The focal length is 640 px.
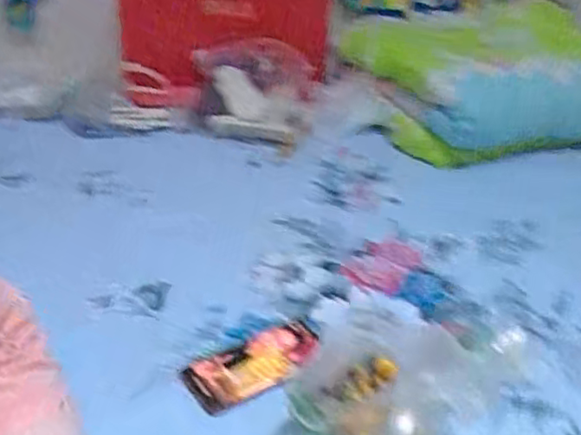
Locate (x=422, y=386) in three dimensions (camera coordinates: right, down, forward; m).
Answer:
(0.143, 0.182, 0.681)

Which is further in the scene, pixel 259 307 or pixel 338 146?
pixel 338 146

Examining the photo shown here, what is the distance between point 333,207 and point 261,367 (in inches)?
16.54

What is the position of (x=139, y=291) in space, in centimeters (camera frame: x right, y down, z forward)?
(-19.8, 9.8, 87.8)

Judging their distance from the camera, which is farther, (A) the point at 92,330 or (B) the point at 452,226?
(B) the point at 452,226

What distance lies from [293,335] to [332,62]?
0.894 meters

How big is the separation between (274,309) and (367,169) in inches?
19.36

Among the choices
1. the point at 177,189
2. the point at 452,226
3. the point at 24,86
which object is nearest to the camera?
the point at 452,226

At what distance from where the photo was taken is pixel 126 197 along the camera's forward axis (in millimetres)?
1103

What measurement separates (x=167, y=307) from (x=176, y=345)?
0.077 meters

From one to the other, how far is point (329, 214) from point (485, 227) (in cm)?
26.1

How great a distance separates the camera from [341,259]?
944mm

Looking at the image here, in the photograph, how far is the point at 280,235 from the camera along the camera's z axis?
1.017 m

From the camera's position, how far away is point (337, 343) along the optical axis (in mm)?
768

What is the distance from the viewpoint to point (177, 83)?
1.398 m

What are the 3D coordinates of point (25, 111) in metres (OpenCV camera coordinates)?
(-0.503, -0.204, 1.289)

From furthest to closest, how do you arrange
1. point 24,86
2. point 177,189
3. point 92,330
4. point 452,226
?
point 24,86
point 177,189
point 452,226
point 92,330

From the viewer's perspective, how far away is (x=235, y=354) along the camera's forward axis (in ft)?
2.482

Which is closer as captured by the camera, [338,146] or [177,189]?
[177,189]

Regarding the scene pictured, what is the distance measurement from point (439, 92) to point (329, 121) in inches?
10.04

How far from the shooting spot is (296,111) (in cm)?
145.0

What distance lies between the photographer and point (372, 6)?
1720mm

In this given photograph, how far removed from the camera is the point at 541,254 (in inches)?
39.17
